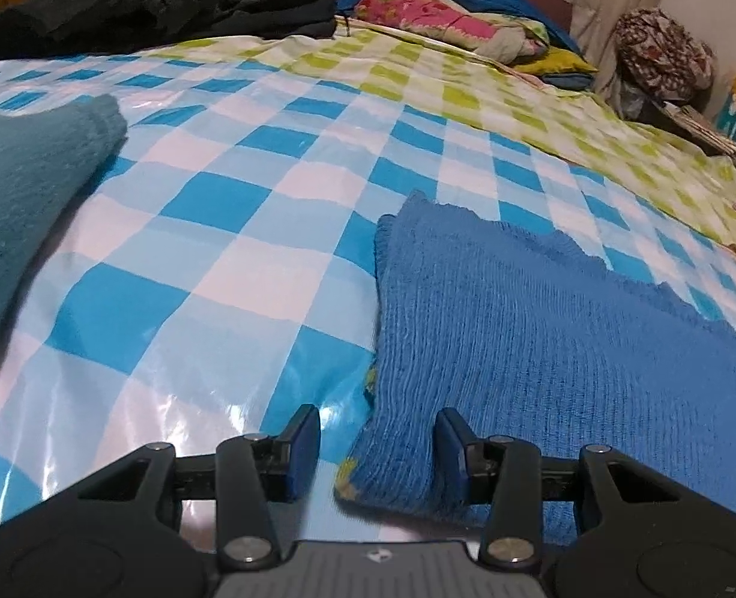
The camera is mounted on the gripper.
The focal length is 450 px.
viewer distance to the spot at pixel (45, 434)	13.5cm
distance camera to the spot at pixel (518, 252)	27.3cm
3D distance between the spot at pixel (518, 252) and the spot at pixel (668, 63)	189.8cm
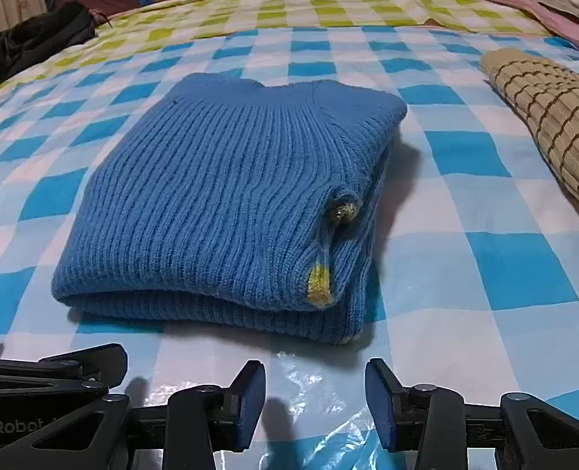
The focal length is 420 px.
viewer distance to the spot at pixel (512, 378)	16.2cm
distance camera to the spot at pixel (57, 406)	10.3cm
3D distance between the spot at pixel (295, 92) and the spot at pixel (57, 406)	25.8cm
